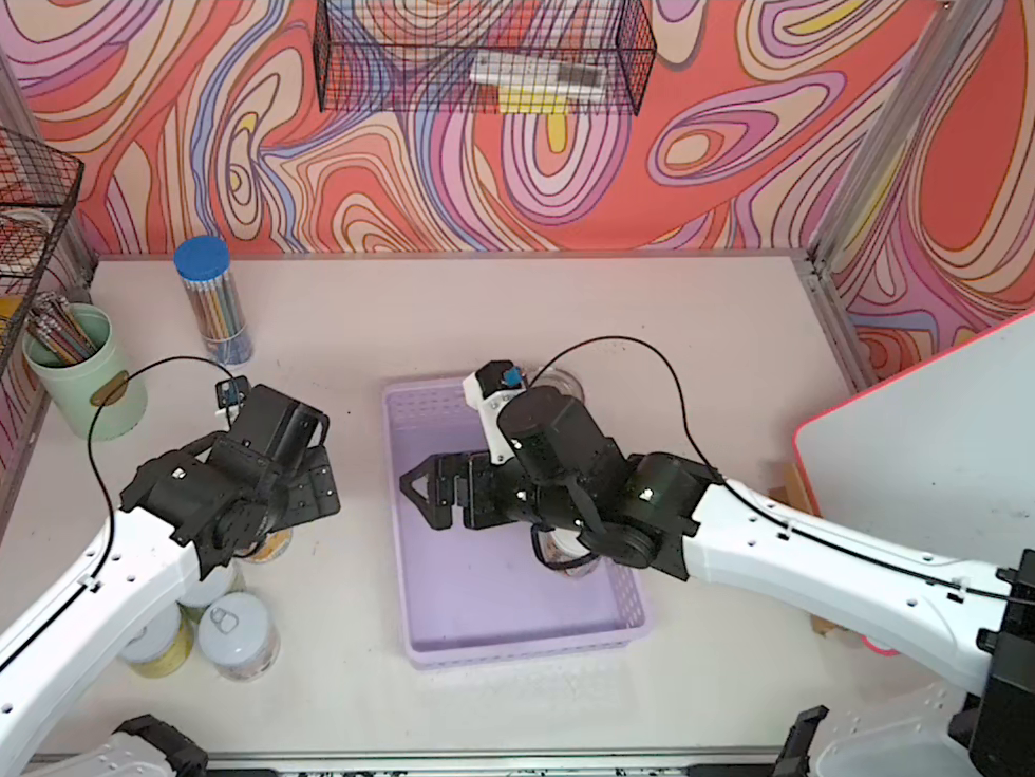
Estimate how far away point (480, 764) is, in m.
0.79
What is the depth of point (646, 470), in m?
0.59
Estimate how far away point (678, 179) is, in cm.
116.2
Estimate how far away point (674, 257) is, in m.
1.26
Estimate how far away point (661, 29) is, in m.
0.99
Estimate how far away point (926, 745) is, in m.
0.52
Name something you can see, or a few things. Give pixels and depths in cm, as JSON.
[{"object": "silver pull-tab can front", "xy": [237, 634], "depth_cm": 81.0}, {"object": "items in back basket", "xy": [527, 82], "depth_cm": 92.2}, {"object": "clear tube blue lid", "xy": [203, 265], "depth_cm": 92.9}]
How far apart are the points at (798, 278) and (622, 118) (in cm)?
39.7
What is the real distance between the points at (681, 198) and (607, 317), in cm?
21.7
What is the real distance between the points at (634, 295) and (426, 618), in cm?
60.7
